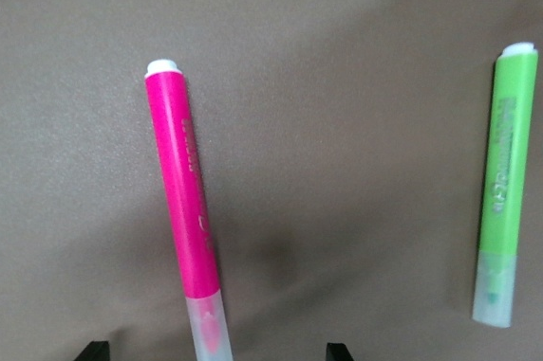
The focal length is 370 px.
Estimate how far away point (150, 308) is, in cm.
15.6
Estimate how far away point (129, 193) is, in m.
0.15
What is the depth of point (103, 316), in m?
0.15
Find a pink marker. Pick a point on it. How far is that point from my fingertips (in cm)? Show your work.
Where the fingertips would meet: pixel (219, 351), depth ≈ 16.4 cm
Pink marker: pixel (164, 80), depth ≈ 13.6 cm
Forward = object depth - fingertip depth = 13.6 - 16.4 = -2.8 cm
Right of the fingertips ≈ -1.8 cm
Down from the fingertips ≈ -11.2 cm
Straight-line distance = √(forward² + right² + down²) = √((-2.8)² + (-1.8)² + (-11.2)²) = 11.7 cm
